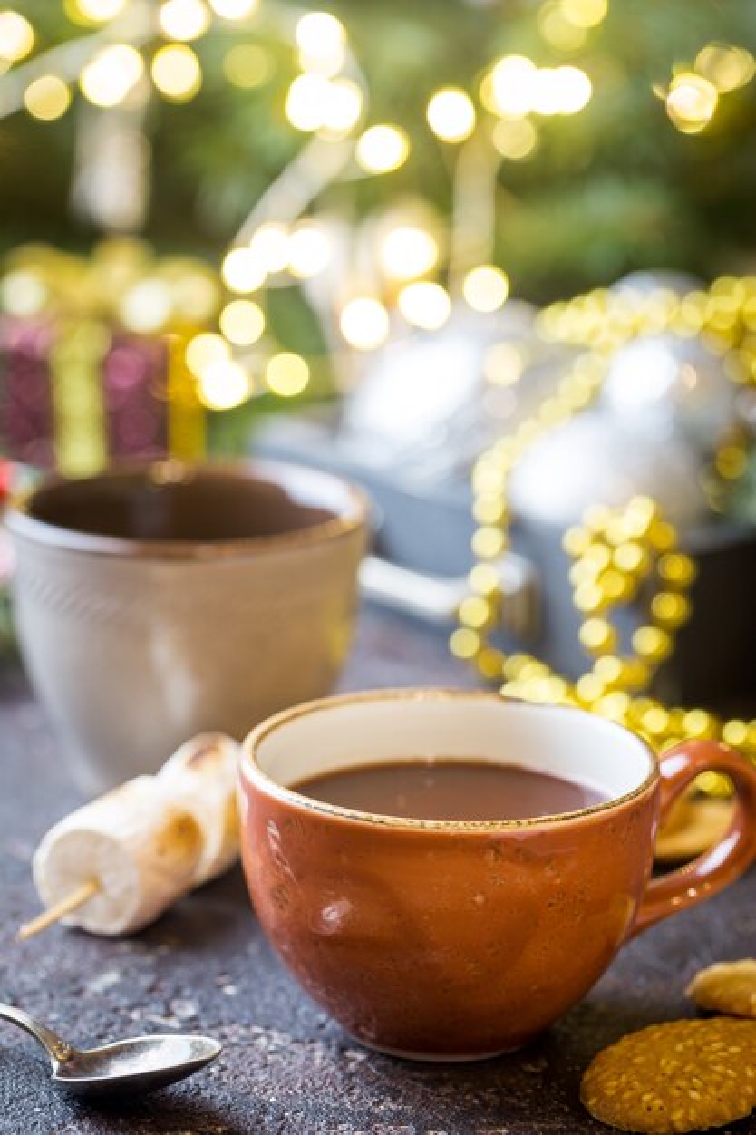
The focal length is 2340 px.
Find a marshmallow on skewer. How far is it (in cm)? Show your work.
Location: (142, 843)
Endpoints: (20, 934), (238, 758)
Size in pixels = √((238 - 20)² + (934 - 758)²) = 280 px
Real size ≈ 6.7 cm
Depth = focal length × real size / size in pixels = 2340 × 6.7 / 280 = 56.0 cm
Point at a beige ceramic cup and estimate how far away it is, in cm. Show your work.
Location: (182, 602)
Endpoints: (29, 668), (363, 523)
Size in pixels = √((363 - 29)² + (668 - 523)²) = 364 px
Real size ≈ 9.5 cm
Depth = focal length × real size / size in pixels = 2340 × 9.5 / 364 = 61.1 cm
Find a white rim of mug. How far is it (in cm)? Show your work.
Location: (407, 820)
Endpoints: (243, 751), (657, 776)
Size in pixels = √((657 - 243)² + (776 - 751)²) = 415 px
Real size ≈ 8.9 cm
Depth = focal length × real size / size in pixels = 2340 × 8.9 / 415 = 50.2 cm
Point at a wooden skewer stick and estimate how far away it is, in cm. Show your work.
Location: (60, 909)
Endpoints: (17, 940), (98, 883)
Size in pixels = √((98 - 17)² + (940 - 883)²) = 99 px
Real size ≈ 2.3 cm
Depth = focal length × real size / size in pixels = 2340 × 2.3 / 99 = 54.4 cm
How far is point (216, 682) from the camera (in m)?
0.609
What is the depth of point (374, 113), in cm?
101.9
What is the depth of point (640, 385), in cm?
74.5
